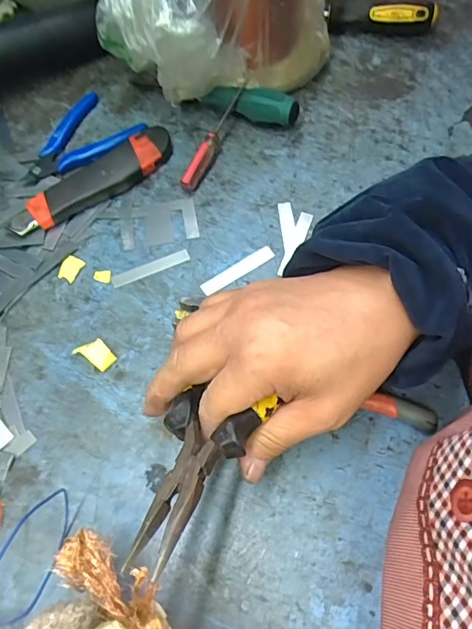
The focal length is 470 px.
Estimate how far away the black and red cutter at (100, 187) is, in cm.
41.9
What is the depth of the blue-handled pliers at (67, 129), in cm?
44.4
